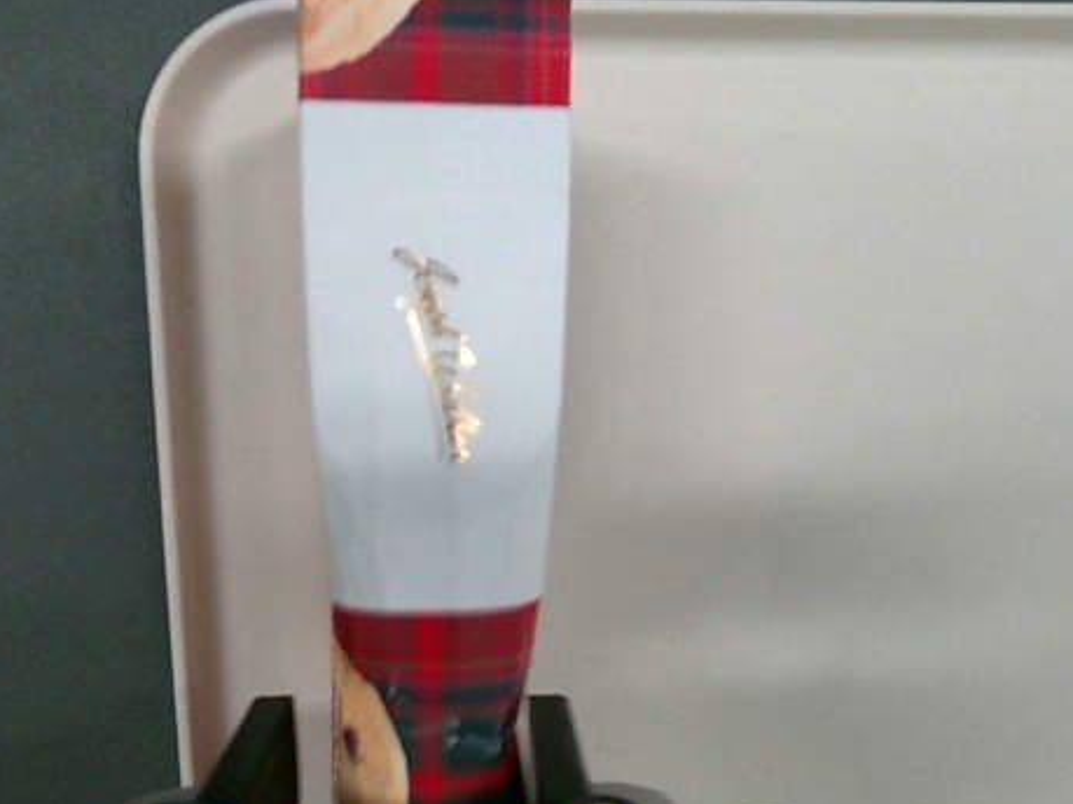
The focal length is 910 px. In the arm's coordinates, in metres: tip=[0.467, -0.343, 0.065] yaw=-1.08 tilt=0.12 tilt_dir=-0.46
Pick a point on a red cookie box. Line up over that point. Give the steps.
Red cookie box: pixel (433, 426)
Going straight down, the gripper lands at: (399, 727)
Offset right in the picture ≈ 0.006 m
Offset up in the picture ≈ 0.057 m
Picture right, in the arm's axes = (cos(yaw), sin(yaw)) = (cos(-1.08), sin(-1.08)) = (0.471, -0.882)
Picture up, in the arm's axes = (-sin(yaw), cos(yaw)) = (0.882, 0.471)
Move = offset right × picture right + offset up × picture up = 0.006 × (0.471, -0.882) + 0.057 × (0.882, 0.471) = (0.053, 0.022) m
Goal = tip + move = (0.467, -0.343) + (0.053, 0.022) = (0.520, -0.321) m
Distance to move = √(0.053² + 0.022²) = 0.057 m
Already lined up (within 0.02 m)? 0.057 ≥ 0.02, so no
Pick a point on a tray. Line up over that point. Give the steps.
Tray: pixel (882, 449)
Going straight down, the gripper lands at: (399, 727)
Offset right in the picture ≈ 0.130 m
Offset up in the picture ≈ 0.040 m
Picture right, in the arm's axes = (cos(yaw), sin(yaw)) = (cos(-1.08), sin(-1.08)) = (0.471, -0.882)
Picture up, in the arm's axes = (-sin(yaw), cos(yaw)) = (0.882, 0.471)
Move = offset right × picture right + offset up × picture up = 0.130 × (0.471, -0.882) + 0.040 × (0.882, 0.471) = (0.097, -0.096) m
Goal = tip + move = (0.467, -0.343) + (0.097, -0.096) = (0.564, -0.439) m
Distance to move = √(0.097² + (-0.096)²) = 0.136 m
Already lined up (within 0.02 m)? 0.136 ≥ 0.02, so no
